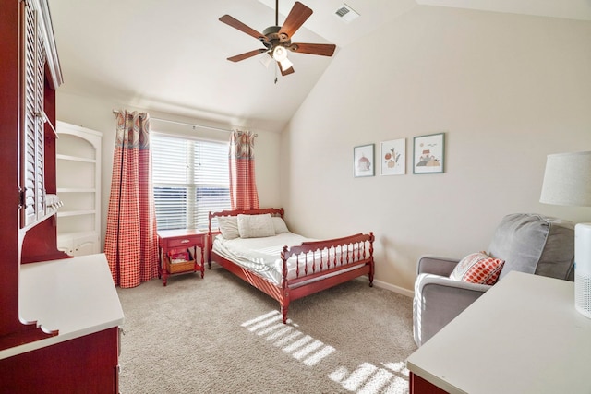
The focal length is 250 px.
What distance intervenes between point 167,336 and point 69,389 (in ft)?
4.86

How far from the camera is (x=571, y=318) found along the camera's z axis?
0.86 m

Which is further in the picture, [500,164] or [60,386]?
[500,164]

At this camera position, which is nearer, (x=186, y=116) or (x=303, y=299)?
(x=303, y=299)

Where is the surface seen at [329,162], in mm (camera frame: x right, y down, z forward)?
(504, -510, 3807)

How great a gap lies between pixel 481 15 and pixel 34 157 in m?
3.45

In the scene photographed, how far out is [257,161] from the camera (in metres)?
4.53

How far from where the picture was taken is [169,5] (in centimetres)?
242

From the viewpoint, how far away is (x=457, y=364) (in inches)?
24.6

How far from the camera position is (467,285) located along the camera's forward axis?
1.68 metres

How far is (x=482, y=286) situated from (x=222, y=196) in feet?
12.0

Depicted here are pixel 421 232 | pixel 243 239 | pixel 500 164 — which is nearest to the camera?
pixel 500 164

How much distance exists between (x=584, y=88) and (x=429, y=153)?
3.81ft

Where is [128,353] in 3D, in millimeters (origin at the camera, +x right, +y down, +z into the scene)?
(-1265, 1191, 1934)

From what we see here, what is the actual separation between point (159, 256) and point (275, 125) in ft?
9.22

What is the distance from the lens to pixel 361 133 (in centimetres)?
338

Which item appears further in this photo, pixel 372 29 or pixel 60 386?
pixel 372 29

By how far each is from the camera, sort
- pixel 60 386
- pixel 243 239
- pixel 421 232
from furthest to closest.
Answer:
pixel 243 239 → pixel 421 232 → pixel 60 386

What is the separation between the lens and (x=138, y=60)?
111 inches

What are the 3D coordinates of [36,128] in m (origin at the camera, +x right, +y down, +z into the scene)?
(-1.09, -0.29, 1.08)

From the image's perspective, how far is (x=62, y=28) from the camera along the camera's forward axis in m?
2.35

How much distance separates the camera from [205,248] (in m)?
4.00

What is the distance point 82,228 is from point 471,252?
4.33 metres
